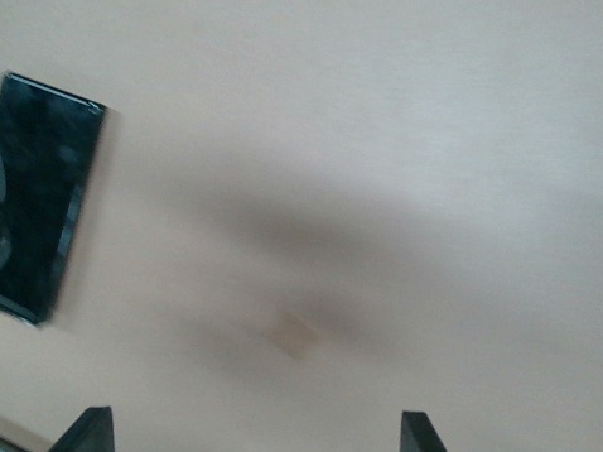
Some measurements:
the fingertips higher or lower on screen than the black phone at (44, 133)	lower
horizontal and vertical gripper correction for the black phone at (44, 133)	left 151 mm, up 113 mm
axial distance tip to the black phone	172 mm
